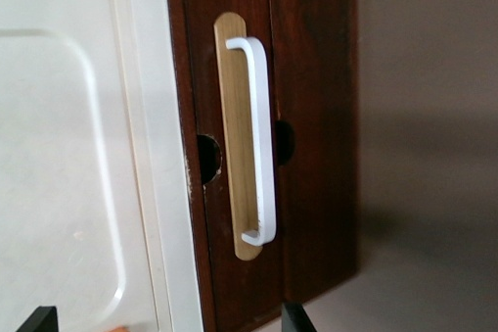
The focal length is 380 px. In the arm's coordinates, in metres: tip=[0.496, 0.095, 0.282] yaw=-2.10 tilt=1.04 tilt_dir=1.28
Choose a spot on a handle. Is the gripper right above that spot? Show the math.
Handle: at (261, 145)
Where the gripper would land: (482, 163)
Gap right in the image ≈ -0.092 m
Gap up in the image ≈ 0.018 m
Image right, in the arm's axes = (cos(yaw), sin(yaw)) = (cos(-2.10), sin(-2.10)) = (-0.505, -0.863)
Image up, in the arm's axes = (-sin(yaw), cos(yaw)) = (0.863, -0.505)
Move = gap right × image right + gap up × image up = -0.092 × (-0.505, -0.863) + 0.018 × (0.863, -0.505) = (0.062, 0.070) m
New position = tip + move = (0.496, 0.095) + (0.062, 0.070) = (0.558, 0.165) m
Length of the move = √(0.062² + 0.070²) = 0.094 m
Lined up (within 0.02 m)? 0.094 ≥ 0.02, so no
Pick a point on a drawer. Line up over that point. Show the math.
Drawer: at (309, 125)
Where the gripper would land: (482, 163)
Gap right in the image ≈ -0.120 m
Gap up in the image ≈ 0.015 m
Image right, in the arm's axes = (cos(yaw), sin(yaw)) = (cos(-2.10), sin(-2.10)) = (-0.505, -0.863)
Image up, in the arm's axes = (-sin(yaw), cos(yaw)) = (0.863, -0.505)
Move = gap right × image right + gap up × image up = -0.120 × (-0.505, -0.863) + 0.015 × (0.863, -0.505) = (0.074, 0.096) m
New position = tip + move = (0.496, 0.095) + (0.074, 0.096) = (0.570, 0.191) m
Length of the move = √(0.074² + 0.096²) = 0.121 m
Lined up before moving (within 0.02 m)? 0.121 ≥ 0.02, so no
